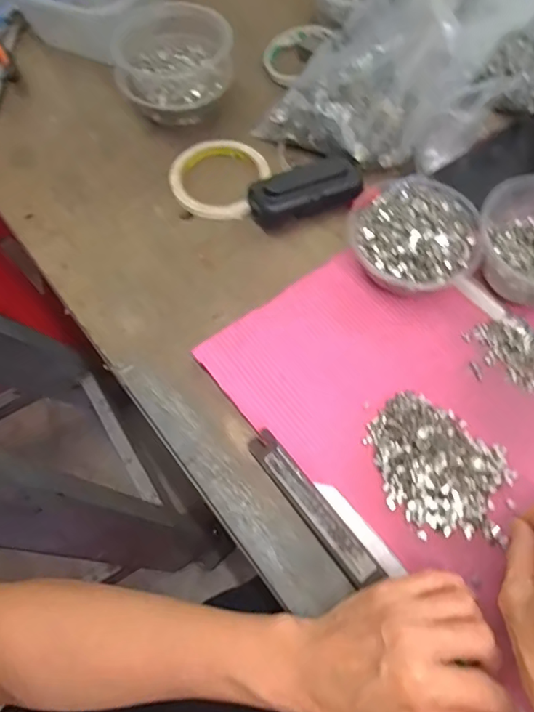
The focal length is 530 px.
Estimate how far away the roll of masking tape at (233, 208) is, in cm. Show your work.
Edge pixels: (167, 176), (270, 175)
Real size ≈ 10.3 cm
Size in the image = √((270 − 167)² + (176 − 175)²) = 103 px
Distance = focal length × real size / size in the image = 530 × 10.3 / 103 = 53.0 cm
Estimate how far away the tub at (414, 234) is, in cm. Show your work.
Edge pixels: (348, 234), (480, 234)
Real size ≈ 11.6 cm
Size in the image = 480 − 348 = 132 px
Distance = focal length × real size / size in the image = 530 × 11.6 / 132 = 46.6 cm
